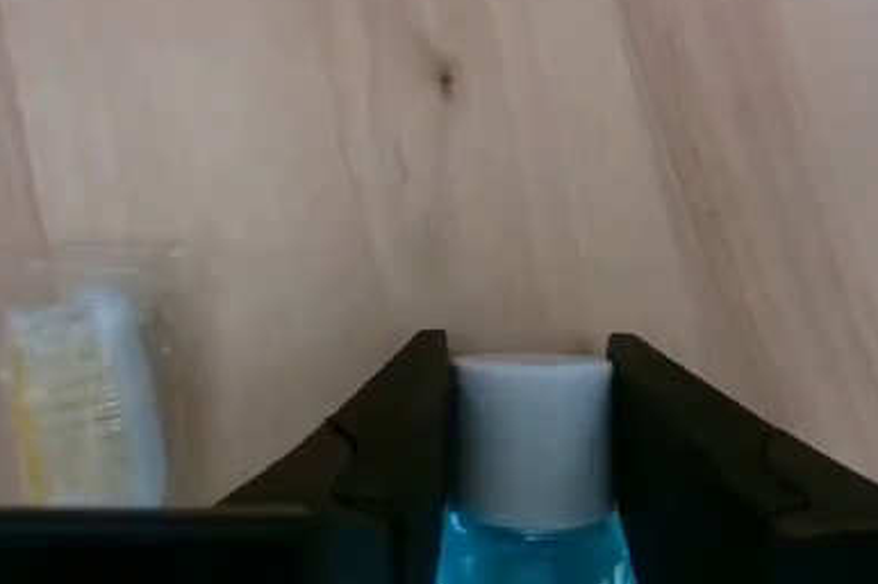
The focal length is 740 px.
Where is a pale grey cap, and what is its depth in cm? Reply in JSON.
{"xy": [531, 435], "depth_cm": 9.2}
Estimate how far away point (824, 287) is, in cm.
12.2
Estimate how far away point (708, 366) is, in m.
0.12
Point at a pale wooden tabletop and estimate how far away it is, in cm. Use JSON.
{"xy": [403, 48], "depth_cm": 12.1}
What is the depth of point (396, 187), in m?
0.12
